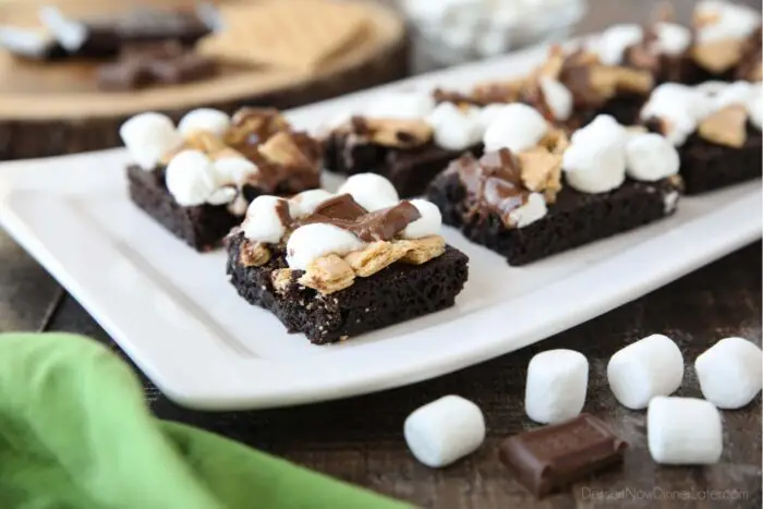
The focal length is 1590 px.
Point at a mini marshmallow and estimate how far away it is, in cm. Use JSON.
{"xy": [445, 431], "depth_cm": 25.6}
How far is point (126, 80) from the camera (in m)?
0.408
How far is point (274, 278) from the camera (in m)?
0.283
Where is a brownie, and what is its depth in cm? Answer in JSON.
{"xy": [558, 219], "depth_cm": 31.5}
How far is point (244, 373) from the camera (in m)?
0.266
